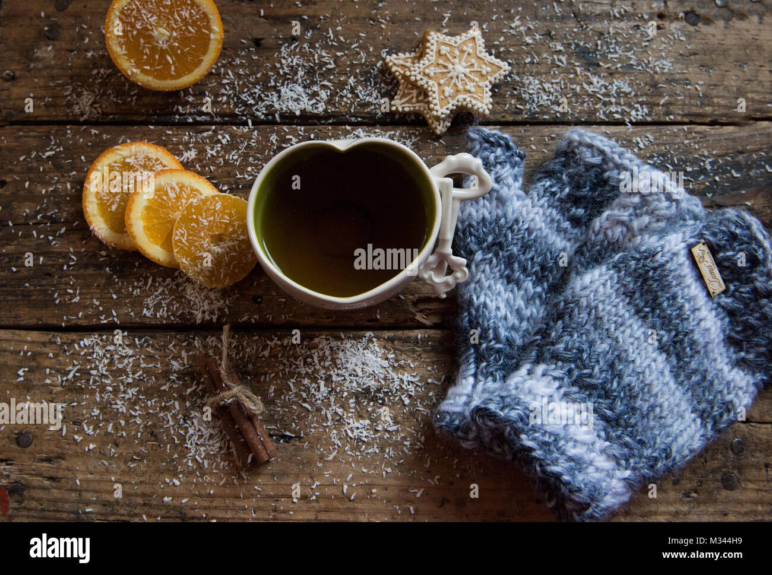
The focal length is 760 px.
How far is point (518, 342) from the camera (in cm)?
43.6
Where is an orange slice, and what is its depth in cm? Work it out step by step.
Location: (120, 187)
Edges: (94, 234), (145, 142)
Size in pixels = sqrt((145 - 94)**2 + (234 - 142)**2) = 105 px
Physical size ~ 5.9 cm
Distance = focal length * physical size / size in pixels = 760 * 5.9 / 105 = 42.7 cm
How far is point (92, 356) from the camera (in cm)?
43.5
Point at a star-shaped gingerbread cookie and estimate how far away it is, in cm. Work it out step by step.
Location: (456, 73)
Edges: (414, 63), (493, 84)
Size in pixels = sqrt((493 - 414)**2 + (84 - 63)**2) = 82 px
Physical size ~ 4.7 cm
Distance = focal length * physical size / size in pixels = 760 * 4.7 / 82 = 43.6 cm
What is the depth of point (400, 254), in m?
0.39
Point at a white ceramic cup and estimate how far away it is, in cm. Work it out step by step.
Location: (425, 258)
Edges: (259, 258), (488, 190)
Size in pixels = sqrt((488 - 259)**2 + (258 - 190)**2) = 239 px
Physical size ~ 11.9 cm
Distance = focal length * physical size / size in pixels = 760 * 11.9 / 239 = 37.8 cm
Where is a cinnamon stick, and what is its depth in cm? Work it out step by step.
Location: (225, 418)
Edges: (197, 356), (247, 466)
Size in pixels = sqrt((247 - 197)**2 + (466 - 356)**2) = 121 px
Physical size ~ 6.8 cm
Distance = focal length * physical size / size in pixels = 760 * 6.8 / 121 = 42.7 cm
